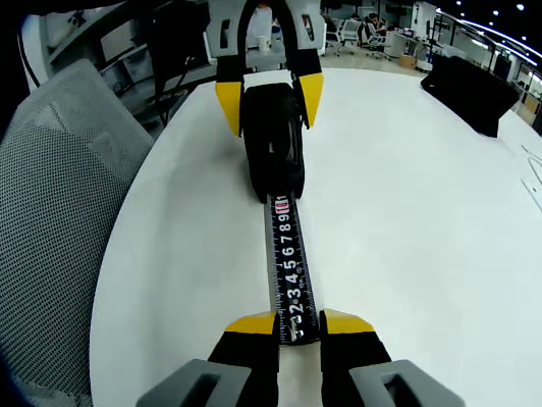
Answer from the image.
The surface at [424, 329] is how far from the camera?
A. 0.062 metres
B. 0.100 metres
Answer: B
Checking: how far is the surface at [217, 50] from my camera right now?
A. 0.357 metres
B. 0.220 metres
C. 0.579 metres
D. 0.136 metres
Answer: D
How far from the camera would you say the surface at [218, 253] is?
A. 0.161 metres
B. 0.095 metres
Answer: A
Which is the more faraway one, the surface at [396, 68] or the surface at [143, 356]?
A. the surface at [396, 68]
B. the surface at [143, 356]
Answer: A
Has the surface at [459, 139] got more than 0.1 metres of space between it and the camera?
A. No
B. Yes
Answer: B
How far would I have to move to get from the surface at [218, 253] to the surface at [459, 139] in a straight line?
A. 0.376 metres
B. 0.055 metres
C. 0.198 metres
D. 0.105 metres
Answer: A
